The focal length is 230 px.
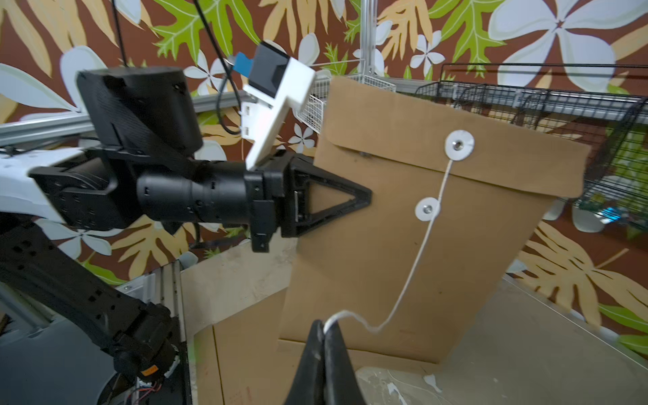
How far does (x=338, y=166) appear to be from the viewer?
0.204m

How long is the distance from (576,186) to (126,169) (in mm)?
394

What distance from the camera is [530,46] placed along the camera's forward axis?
0.426 meters

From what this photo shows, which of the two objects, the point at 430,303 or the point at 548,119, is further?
the point at 548,119

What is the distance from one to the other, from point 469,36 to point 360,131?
20.36 inches

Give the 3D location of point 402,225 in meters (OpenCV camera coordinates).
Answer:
(0.081, 0.022, 0.229)

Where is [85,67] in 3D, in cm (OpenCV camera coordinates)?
(-45.5, -24.0, 43.6)

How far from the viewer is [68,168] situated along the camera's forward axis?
0.657 ft

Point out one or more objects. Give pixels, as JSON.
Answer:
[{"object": "white string", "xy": [423, 246]}]

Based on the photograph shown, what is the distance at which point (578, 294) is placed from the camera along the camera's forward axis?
0.489 metres

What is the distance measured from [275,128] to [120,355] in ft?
1.421

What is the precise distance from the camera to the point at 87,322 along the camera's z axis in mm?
335

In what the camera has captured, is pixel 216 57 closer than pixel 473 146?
No

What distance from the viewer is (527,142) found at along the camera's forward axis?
194 millimetres

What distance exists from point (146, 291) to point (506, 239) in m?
0.789

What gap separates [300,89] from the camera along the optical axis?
170mm

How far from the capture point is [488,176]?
203 mm
